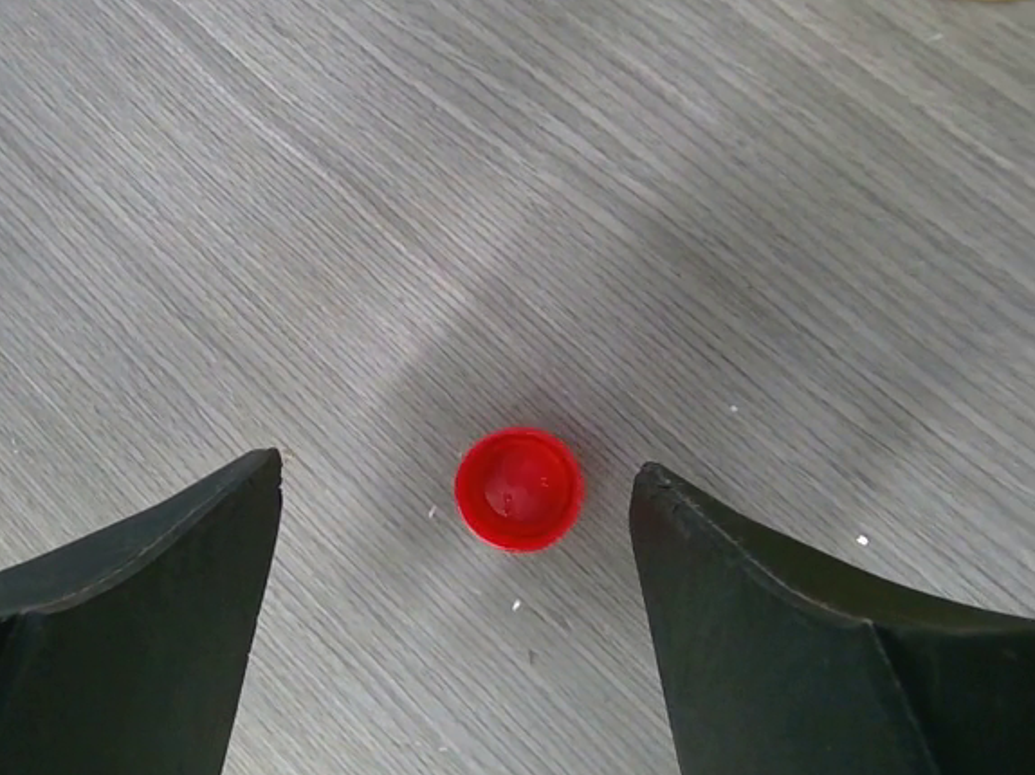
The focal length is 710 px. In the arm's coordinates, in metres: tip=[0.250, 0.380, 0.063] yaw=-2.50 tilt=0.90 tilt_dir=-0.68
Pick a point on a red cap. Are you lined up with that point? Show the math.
Red cap: pixel (520, 480)
Going straight down, the gripper lands at: (493, 458)
Offset right in the image ≈ 0.006 m
Offset up in the image ≈ -0.005 m
Image right, in the arm's axes = (cos(yaw), sin(yaw)) = (cos(-2.50), sin(-2.50)) = (-0.801, -0.598)
Image up, in the arm's axes = (-sin(yaw), cos(yaw)) = (0.598, -0.801)
Move = offset right × image right + offset up × image up = 0.006 × (-0.801, -0.598) + (-0.005) × (0.598, -0.801) = (-0.008, 0.000) m
Target = tip + move = (0.250, 0.380) + (-0.008, 0.000) = (0.242, 0.380) m
Distance to move = √((-0.008)² + 0.000²) = 0.008 m
Lined up (within 0.02 m)? 0.008 < 0.02, so yes
